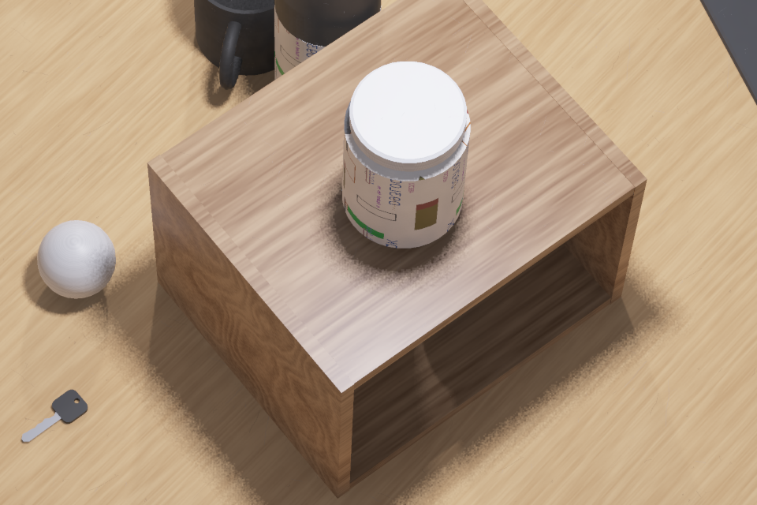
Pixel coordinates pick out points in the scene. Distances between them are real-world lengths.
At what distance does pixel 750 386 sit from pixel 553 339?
0.146 metres

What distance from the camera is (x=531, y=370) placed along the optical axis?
216.8 cm

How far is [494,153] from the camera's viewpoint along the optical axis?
2.043 meters

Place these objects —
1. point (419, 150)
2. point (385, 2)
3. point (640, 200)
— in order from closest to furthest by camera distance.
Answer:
1. point (419, 150)
2. point (640, 200)
3. point (385, 2)

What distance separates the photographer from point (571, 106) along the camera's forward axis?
2.061 meters

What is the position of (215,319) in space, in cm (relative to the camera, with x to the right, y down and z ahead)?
(-11.5, 4.8, 211.7)

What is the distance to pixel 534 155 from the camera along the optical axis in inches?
80.43

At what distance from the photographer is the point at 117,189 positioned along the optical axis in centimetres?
222.6

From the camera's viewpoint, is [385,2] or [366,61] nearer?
[366,61]

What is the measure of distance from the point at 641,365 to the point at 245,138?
0.348 meters

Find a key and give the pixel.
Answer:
(62,413)

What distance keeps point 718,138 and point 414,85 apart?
407 millimetres

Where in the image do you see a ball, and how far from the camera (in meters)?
[76,259], 2.139 meters

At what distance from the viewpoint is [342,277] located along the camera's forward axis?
1.997 meters

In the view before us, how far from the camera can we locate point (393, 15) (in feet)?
6.860

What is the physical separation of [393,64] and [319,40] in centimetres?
18.2

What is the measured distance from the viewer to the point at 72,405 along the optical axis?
2142 millimetres

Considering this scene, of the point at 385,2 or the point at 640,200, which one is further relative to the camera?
the point at 385,2

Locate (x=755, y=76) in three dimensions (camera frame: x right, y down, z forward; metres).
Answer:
(0.286, -0.133, 2.273)
